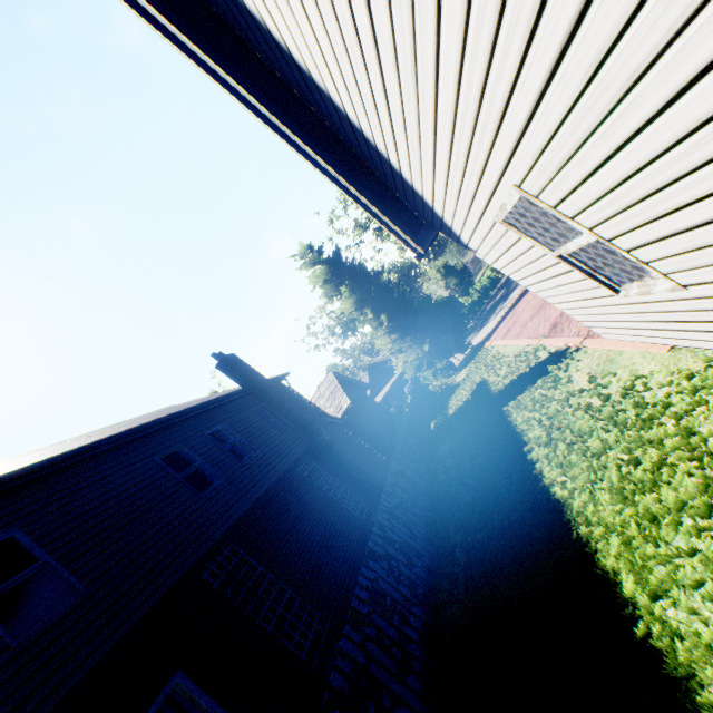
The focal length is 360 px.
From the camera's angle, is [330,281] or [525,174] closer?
[525,174]

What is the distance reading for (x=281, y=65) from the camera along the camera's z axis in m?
3.69

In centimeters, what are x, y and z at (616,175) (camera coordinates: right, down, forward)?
(155, -108, 212)

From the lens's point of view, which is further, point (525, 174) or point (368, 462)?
point (368, 462)

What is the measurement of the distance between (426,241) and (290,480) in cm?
844

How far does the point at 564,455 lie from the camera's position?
4398 millimetres

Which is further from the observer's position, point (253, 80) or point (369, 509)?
point (369, 509)

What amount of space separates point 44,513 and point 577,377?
9463 millimetres

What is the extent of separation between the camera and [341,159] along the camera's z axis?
15.9 ft

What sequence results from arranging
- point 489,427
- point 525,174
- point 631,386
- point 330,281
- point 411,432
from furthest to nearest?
point 330,281, point 411,432, point 489,427, point 631,386, point 525,174

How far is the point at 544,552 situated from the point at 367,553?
2.82 meters

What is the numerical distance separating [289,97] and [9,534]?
7.75m

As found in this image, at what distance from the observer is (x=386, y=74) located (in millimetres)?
2646

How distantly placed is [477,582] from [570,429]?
2.30 meters

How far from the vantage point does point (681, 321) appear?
342cm

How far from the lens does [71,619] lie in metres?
5.27

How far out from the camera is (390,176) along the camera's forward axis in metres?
4.88

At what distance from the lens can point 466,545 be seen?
5574mm

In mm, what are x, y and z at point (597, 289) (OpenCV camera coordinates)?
(2692, -752, 3979)

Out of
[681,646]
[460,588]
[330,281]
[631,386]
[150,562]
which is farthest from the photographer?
[330,281]

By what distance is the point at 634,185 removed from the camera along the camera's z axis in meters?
2.11

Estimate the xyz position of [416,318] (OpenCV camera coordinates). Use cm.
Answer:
(414, -267, 2477)

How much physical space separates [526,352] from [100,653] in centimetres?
1025
